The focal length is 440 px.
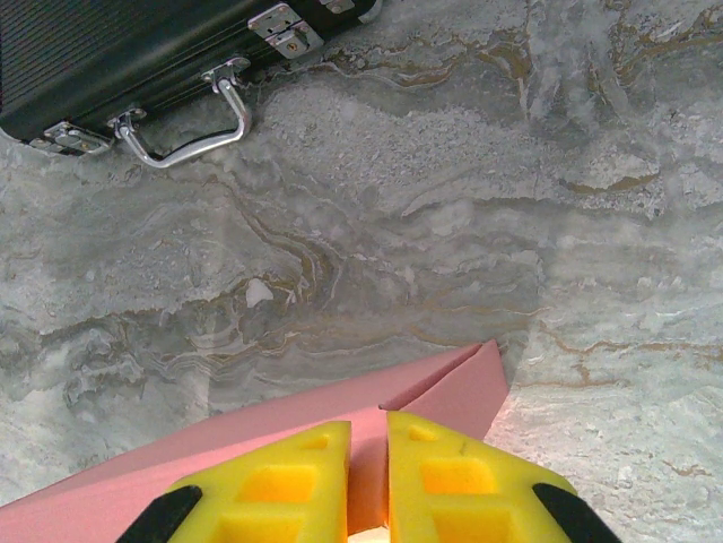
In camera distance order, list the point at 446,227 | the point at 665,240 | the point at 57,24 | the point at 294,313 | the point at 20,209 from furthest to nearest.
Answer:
the point at 20,209, the point at 57,24, the point at 294,313, the point at 446,227, the point at 665,240

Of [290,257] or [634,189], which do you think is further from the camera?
[290,257]

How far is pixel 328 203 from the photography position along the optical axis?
26.6 cm

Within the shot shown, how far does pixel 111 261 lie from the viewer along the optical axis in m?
0.356

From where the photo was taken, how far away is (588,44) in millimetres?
207

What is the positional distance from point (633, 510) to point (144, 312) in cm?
32.7

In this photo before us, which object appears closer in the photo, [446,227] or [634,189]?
[634,189]

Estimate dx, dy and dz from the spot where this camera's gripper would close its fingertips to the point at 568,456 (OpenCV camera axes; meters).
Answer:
(0.093, 0.049, 0.106)

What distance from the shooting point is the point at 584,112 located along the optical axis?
20.6 centimetres

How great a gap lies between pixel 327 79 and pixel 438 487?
255mm

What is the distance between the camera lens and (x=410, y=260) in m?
0.240

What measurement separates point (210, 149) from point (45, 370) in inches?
10.22

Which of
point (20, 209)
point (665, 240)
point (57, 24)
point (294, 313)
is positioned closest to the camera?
point (665, 240)

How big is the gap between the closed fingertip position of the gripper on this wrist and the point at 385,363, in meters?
0.151

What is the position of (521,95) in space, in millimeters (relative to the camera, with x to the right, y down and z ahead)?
(79, -88, 219)

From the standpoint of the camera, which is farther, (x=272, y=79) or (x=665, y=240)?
(x=272, y=79)

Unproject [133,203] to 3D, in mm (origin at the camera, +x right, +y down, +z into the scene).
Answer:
(-182, -55, 348)

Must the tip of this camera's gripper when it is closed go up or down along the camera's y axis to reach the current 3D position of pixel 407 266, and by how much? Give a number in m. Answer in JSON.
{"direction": "up", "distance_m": 0.038}

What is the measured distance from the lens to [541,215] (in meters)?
0.212

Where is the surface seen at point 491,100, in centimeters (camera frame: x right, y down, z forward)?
(6.6, -8.8, 22.6)

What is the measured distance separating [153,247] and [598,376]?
306 millimetres

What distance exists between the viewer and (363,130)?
258 millimetres

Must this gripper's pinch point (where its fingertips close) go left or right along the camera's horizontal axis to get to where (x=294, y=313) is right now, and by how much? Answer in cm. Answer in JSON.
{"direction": "left", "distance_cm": 4.3}

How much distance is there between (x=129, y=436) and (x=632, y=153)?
37.4cm

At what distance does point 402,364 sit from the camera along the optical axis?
0.228m

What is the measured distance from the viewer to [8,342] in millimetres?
418

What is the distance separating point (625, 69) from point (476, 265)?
0.111m
